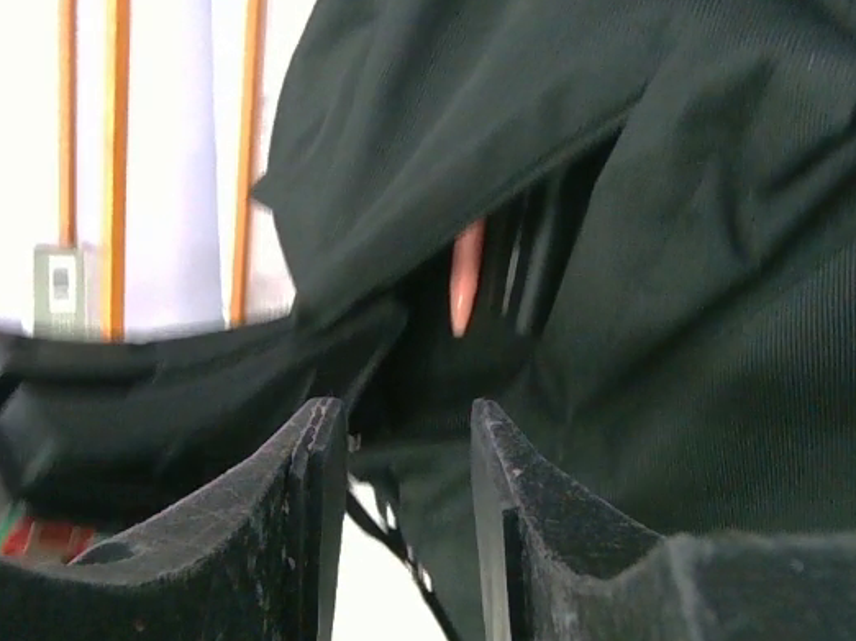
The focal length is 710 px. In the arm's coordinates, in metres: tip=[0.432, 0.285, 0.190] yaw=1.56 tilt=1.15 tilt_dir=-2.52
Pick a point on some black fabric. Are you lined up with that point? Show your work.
Black fabric: at (820, 359)
Spot straight below the gripper: (655, 380)
Offset right in the image ≈ 0.041 m
Offset up in the image ≈ 0.008 m
Image right, in the arm's axes = (cos(yaw), sin(yaw)) = (cos(1.56), sin(1.56)) = (0.011, 1.000)
Image up, in the arm's axes = (-sin(yaw), cos(yaw)) = (-1.000, 0.011)
Move = offset right × image right + offset up × image up = 0.041 × (0.011, 1.000) + 0.008 × (-1.000, 0.011) = (-0.008, 0.041) m
Goal = tip + move = (0.432, 0.285) + (-0.008, 0.041) = (0.424, 0.326) m
Distance to move = √((-0.008)² + 0.041²) = 0.042 m
Lined up (within 0.02 m)? 0.042 ≥ 0.02, so no
